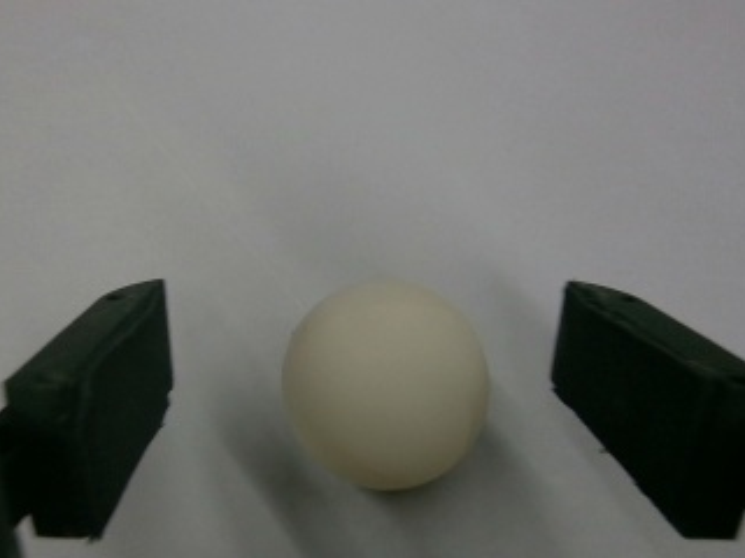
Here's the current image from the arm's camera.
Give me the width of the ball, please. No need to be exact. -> approx. 37 mm
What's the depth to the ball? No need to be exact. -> approx. 85 mm
